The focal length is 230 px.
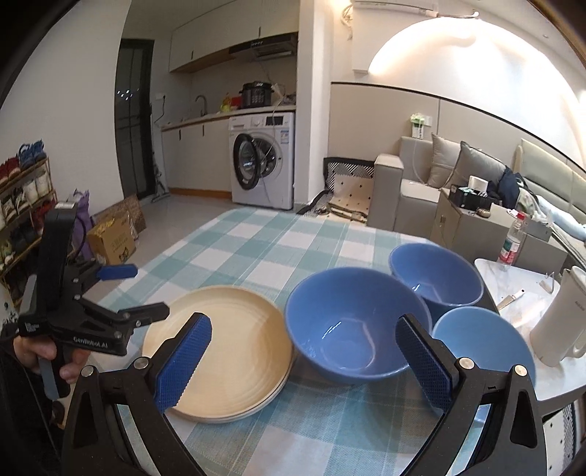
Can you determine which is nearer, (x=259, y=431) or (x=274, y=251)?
(x=259, y=431)

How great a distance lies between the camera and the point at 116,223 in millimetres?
1059

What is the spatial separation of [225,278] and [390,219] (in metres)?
1.274

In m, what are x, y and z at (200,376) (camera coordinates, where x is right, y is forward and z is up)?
(-0.126, 0.223, -0.150)

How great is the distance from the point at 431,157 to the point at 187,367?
2.070m

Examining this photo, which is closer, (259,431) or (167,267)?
(259,431)

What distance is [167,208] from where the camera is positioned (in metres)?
2.035

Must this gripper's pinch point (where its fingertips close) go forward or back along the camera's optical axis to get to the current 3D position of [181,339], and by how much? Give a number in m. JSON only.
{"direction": "back", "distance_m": 0.051}

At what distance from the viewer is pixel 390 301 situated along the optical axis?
11.10 inches

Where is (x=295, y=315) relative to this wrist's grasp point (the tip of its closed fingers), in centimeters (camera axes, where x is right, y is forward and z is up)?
(-1.1, 12.4, -3.5)

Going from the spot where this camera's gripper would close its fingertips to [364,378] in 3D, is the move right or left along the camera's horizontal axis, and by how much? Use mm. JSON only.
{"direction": "right", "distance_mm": 52}

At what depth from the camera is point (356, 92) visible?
1.659m

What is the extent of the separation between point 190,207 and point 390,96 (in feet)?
7.302

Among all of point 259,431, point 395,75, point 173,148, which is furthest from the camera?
point 173,148

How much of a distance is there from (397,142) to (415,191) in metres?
0.708

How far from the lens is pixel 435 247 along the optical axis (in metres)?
0.366

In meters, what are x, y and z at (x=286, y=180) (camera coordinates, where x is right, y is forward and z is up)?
(-0.141, 1.765, 0.596)

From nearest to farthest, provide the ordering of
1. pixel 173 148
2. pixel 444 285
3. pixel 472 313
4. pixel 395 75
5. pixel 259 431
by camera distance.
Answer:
pixel 259 431
pixel 472 313
pixel 444 285
pixel 395 75
pixel 173 148

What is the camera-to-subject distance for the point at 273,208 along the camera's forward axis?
1.943 meters

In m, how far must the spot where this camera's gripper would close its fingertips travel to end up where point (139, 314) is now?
0.146

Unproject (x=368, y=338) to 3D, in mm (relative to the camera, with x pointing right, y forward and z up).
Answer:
(89, 281, -116)

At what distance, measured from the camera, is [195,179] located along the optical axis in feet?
7.287

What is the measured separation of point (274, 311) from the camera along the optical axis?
0.292 meters

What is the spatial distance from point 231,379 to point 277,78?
8.221 feet

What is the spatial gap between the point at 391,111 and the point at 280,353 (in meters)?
2.141

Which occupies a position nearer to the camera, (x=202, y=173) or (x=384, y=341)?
(x=384, y=341)

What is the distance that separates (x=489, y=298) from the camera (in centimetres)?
49.1
